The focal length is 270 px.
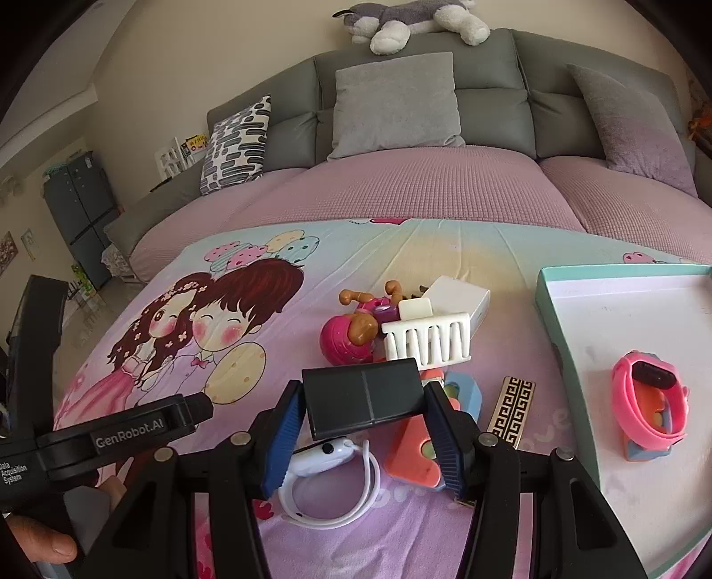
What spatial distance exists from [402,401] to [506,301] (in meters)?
0.145

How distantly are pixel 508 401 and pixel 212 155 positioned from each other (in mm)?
1266

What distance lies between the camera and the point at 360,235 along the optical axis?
324mm

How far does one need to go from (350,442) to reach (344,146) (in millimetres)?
790

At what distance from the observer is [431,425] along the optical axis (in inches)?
3.93

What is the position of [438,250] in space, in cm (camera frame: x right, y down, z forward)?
(8.0, -6.5, 26.7)

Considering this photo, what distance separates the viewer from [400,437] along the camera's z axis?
0.135 metres

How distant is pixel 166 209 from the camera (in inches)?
40.78

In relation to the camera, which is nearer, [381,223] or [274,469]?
[274,469]

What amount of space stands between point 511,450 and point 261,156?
1154mm

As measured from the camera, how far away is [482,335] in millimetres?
186

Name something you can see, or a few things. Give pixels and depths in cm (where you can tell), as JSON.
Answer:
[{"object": "grey sofa", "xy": [495, 122], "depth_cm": 59.6}, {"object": "white watch", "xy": [327, 472]}, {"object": "pink watch", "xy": [648, 401]}, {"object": "pink ball toy", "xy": [345, 341], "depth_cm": 17.2}, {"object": "white toy crib", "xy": [427, 341], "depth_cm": 14.9}, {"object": "gold patterned bar", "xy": [512, 410], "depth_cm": 12.9}]

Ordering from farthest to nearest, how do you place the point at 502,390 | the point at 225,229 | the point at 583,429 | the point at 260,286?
1. the point at 225,229
2. the point at 260,286
3. the point at 502,390
4. the point at 583,429

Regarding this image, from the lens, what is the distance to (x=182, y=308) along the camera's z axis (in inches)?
11.80

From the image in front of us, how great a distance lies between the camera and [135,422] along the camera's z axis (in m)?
0.084

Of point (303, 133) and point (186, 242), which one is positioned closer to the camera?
point (186, 242)

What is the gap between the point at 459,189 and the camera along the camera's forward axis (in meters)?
0.395

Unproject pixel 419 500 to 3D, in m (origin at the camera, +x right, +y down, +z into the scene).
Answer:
(0.031, 0.099, 0.120)
